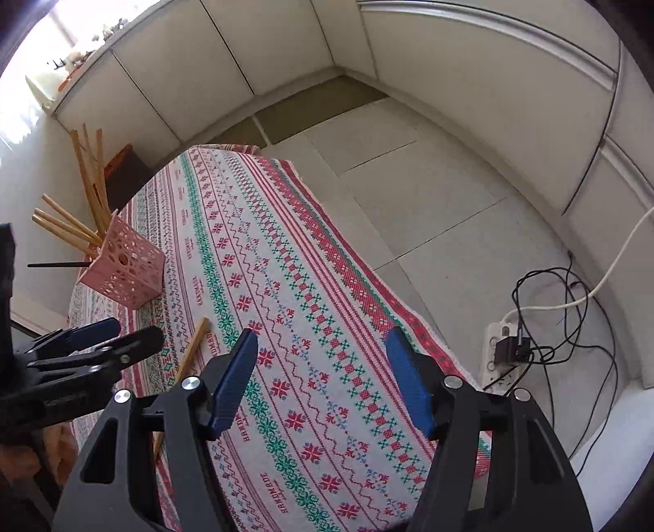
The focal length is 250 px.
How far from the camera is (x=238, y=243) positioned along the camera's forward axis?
26.4cm

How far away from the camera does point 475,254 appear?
1.438ft

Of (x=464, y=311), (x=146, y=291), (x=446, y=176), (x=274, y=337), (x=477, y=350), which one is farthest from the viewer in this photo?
(x=446, y=176)

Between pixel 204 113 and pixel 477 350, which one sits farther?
pixel 204 113

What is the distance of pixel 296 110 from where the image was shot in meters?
0.903

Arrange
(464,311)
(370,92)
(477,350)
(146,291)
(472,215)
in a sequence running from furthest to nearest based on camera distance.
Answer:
1. (370,92)
2. (472,215)
3. (464,311)
4. (477,350)
5. (146,291)

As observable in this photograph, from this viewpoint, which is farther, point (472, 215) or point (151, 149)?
point (151, 149)

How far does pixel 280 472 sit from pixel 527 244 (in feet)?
1.895

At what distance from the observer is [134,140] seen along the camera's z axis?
31.48 inches

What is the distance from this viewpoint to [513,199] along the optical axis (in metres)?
0.458

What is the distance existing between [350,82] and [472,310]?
3.521ft

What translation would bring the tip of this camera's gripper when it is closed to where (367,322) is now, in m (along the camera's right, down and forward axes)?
(0.033, 0.003, 0.056)

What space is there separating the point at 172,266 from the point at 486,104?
25.58 inches

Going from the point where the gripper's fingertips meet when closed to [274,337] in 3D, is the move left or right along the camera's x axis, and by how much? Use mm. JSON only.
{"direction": "left", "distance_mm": 42}

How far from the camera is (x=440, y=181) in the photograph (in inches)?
21.20

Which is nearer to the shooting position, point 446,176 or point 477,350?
point 477,350

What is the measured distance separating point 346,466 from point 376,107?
976mm

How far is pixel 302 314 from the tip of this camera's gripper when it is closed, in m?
0.076

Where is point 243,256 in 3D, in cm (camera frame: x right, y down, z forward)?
(-8.2, -1.5, 25.2)

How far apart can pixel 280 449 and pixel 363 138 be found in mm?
771

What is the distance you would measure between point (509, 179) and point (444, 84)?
0.283m

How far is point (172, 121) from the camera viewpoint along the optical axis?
0.836 m

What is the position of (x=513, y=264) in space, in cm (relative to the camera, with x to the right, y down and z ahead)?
(38.4, -1.1, 40.2)

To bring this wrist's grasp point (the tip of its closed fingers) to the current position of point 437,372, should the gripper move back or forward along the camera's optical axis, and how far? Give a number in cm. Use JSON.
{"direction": "back", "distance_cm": 5.0}

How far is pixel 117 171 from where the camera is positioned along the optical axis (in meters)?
0.659

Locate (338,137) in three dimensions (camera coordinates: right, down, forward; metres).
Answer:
(0.051, -0.425, 0.725)

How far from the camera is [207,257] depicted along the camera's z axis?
27.0cm
